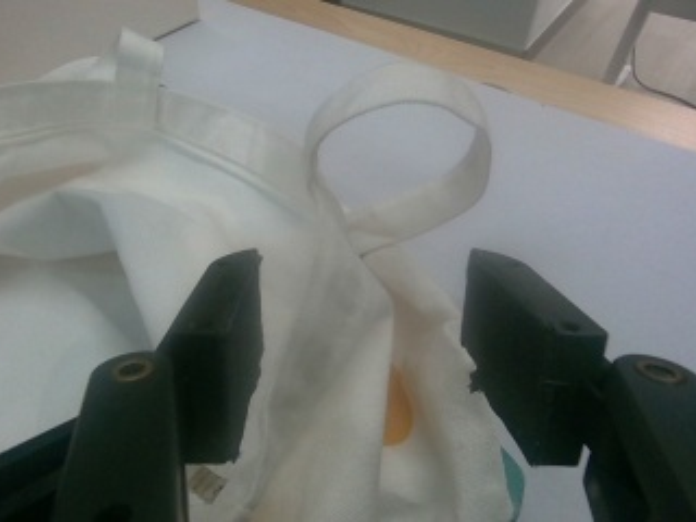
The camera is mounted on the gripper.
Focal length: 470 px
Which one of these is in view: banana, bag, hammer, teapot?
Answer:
Bag
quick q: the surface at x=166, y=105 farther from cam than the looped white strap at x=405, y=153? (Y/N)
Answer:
N.
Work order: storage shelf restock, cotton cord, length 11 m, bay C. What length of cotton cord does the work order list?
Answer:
The work order lists 11 m of cotton cord.
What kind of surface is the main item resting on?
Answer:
It is resting on a white tabletop with a light wood edge.
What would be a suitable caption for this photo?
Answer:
A robot gripper reaches toward a white fabric bag with looped straps.
